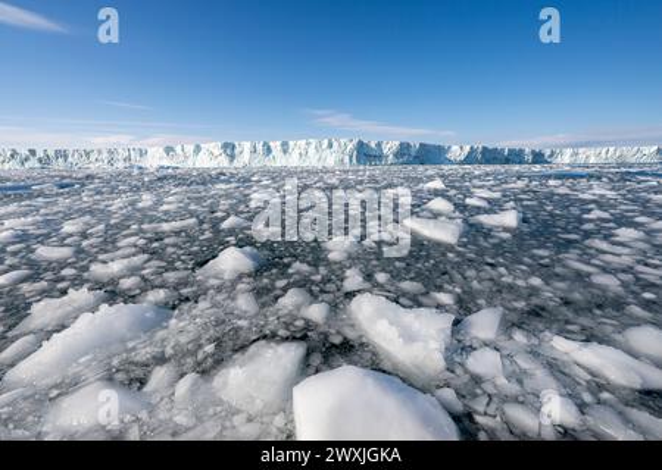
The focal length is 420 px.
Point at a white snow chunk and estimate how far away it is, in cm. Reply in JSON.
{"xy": [367, 409], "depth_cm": 251.1}
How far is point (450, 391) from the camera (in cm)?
276.3
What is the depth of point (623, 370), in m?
2.886
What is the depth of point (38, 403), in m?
2.688
